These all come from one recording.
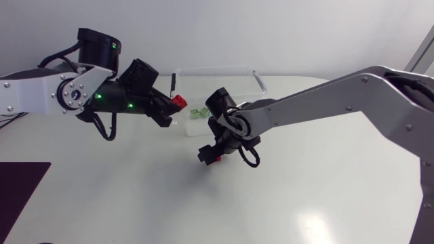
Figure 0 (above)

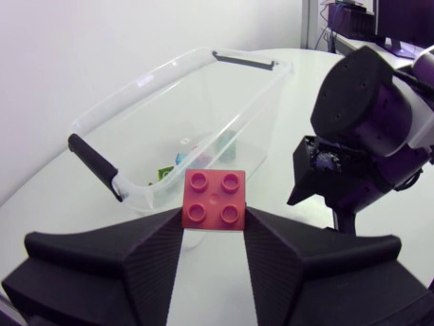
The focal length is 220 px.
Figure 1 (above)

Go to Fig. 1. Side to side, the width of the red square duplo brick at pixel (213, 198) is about 30 mm.
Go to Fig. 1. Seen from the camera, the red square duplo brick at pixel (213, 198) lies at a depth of 104 mm.
